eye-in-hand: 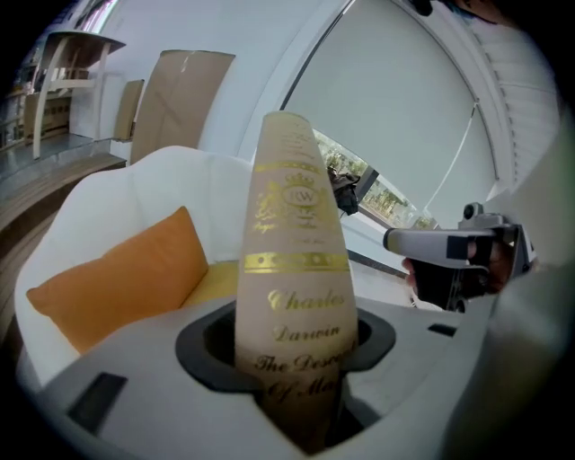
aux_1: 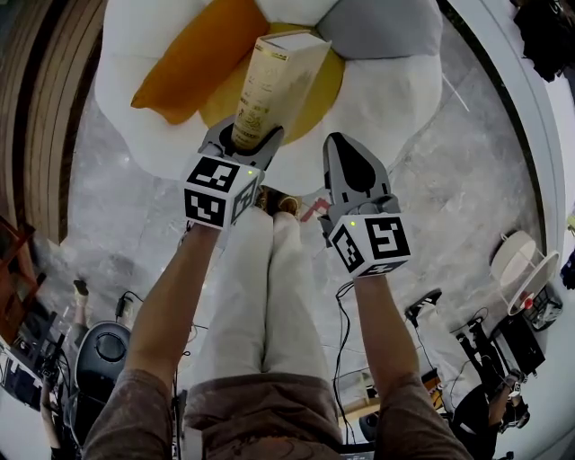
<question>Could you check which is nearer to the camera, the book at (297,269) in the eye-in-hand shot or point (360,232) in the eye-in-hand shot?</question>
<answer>book at (297,269) in the eye-in-hand shot</answer>
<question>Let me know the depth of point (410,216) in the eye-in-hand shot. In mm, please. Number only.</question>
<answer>1489</answer>
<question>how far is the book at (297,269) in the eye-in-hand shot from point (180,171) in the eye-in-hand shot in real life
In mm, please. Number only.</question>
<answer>467</answer>
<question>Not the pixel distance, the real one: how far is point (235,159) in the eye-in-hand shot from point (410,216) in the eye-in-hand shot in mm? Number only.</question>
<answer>2175</answer>
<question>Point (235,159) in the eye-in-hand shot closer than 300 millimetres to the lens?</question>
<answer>no</answer>
